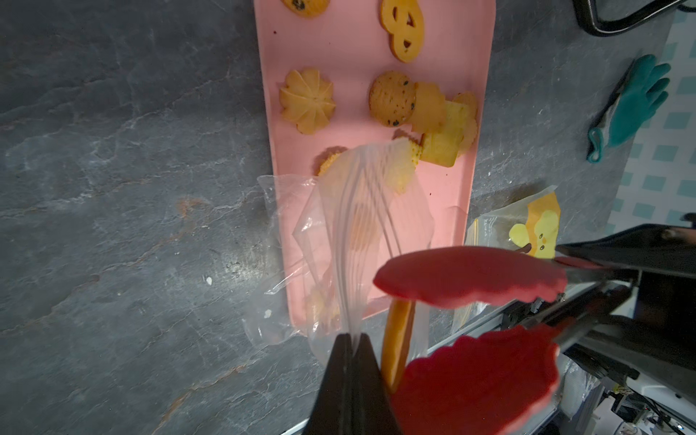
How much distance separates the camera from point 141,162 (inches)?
approximately 6.0 inches

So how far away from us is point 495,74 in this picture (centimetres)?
approximately 27.2 centimetres

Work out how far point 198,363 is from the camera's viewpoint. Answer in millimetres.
approximately 204 millimetres

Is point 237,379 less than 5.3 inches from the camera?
no

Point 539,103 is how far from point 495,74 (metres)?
approximately 0.104 metres

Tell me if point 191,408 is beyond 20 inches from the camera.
no

